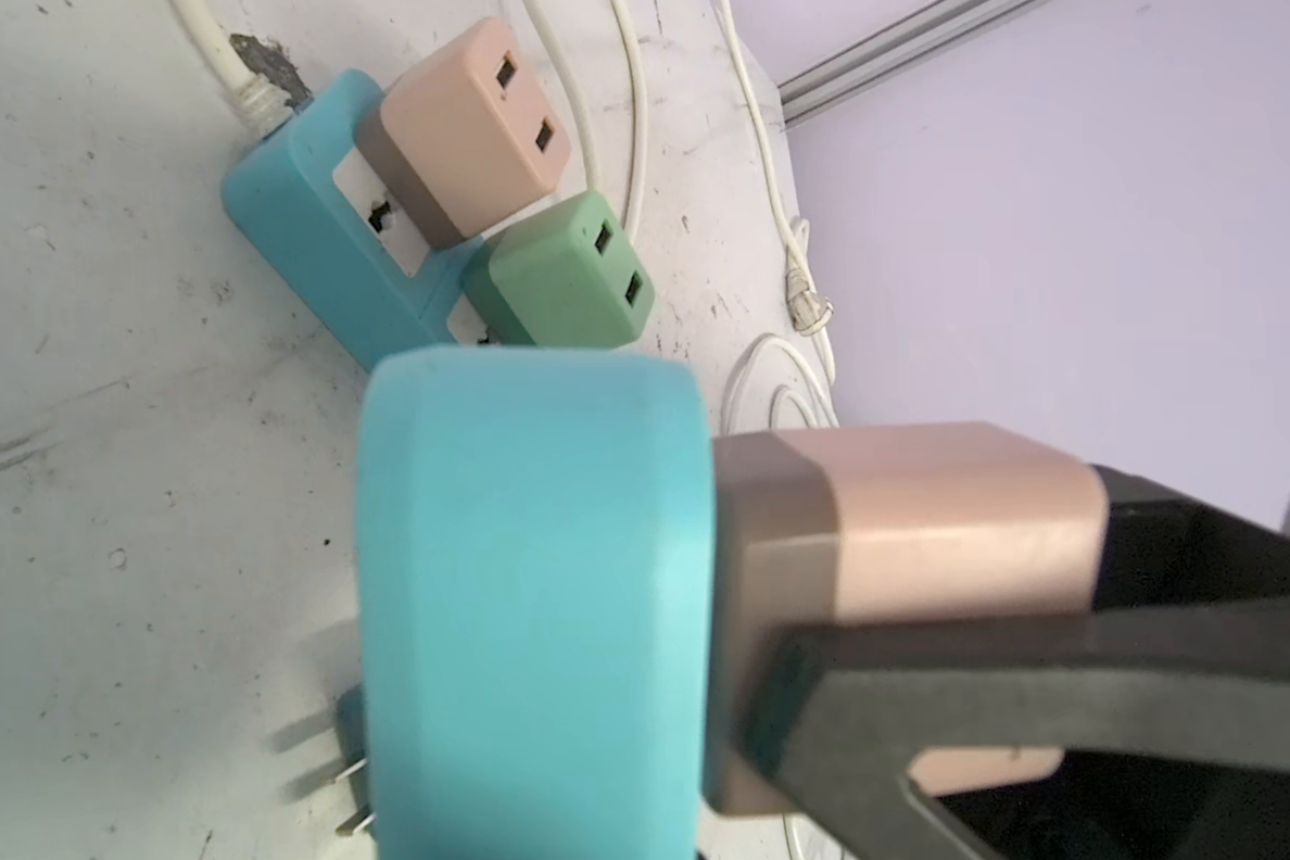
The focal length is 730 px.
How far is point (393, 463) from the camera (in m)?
0.061
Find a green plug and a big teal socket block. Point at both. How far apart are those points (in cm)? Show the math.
Green plug: pixel (557, 282), depth ≈ 21.4 cm
Big teal socket block: pixel (535, 458), depth ≈ 6.2 cm
Offset in the image plane ≈ 5.2 cm
Depth offset = 21.4 - 6.2 = 15.2 cm
Total distance = sqrt(offset in the image plane^2 + depth offset^2) = sqrt(5.2^2 + 15.2^2) = 16.1 cm
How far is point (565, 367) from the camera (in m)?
0.068
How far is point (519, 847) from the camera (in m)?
0.066
